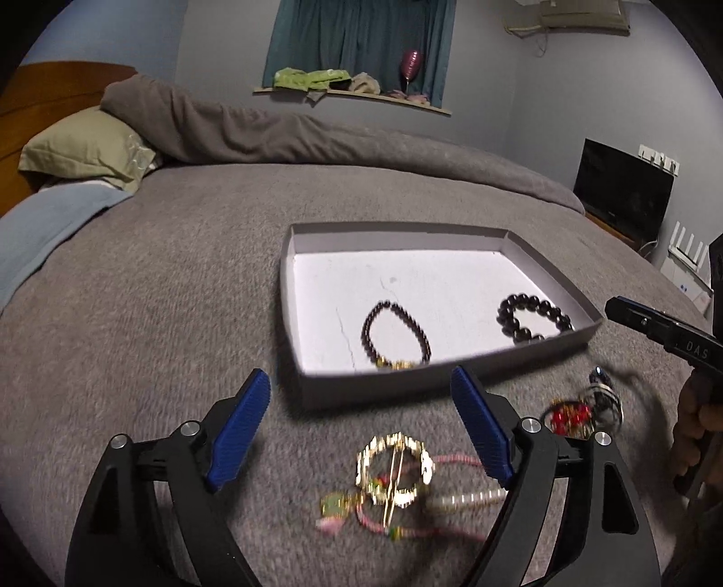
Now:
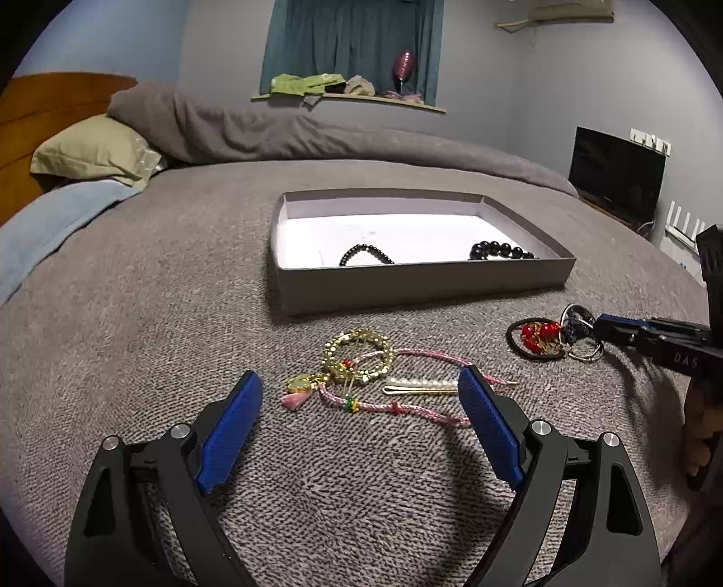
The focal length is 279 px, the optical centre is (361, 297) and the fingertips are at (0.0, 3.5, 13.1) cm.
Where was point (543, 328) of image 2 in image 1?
[574, 417]
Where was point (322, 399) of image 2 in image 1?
[360, 523]
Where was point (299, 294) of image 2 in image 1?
[322, 394]
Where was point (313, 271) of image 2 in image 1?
[340, 377]
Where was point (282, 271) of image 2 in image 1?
[305, 376]
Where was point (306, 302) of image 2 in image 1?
[330, 401]
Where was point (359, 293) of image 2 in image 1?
[389, 390]
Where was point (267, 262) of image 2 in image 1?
[275, 322]
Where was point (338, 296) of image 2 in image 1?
[365, 394]
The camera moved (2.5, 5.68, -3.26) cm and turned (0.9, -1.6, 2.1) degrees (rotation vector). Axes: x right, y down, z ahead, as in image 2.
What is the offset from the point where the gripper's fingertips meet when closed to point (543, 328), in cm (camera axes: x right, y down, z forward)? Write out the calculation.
Match in image 1: (574, 417)
Lens distortion: too large to triangulate
Depth ≈ 16.4 cm
Right of the camera ≈ 12.7 cm
Down from the camera ≈ 2.1 cm
From the fingertips = (right, down, depth) − fingertips = (12.7, 2.1, 16.4) − (0.0, 3.5, 13.1) = (12.7, -1.4, 3.3) cm
Would closing now pinch that exact spot? no
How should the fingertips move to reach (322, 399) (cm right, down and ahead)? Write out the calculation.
Match in image 1: (360, 523)
Lens distortion: too large to triangulate
Depth ≈ 12.9 cm
Right of the camera ≈ -1.9 cm
Down from the camera ≈ 5.0 cm
From the fingertips = (right, down, depth) − fingertips = (-1.9, 5.0, 12.9) − (0.0, 3.5, 13.1) = (-1.9, 1.5, -0.2) cm
Would closing now pinch that exact spot? maybe
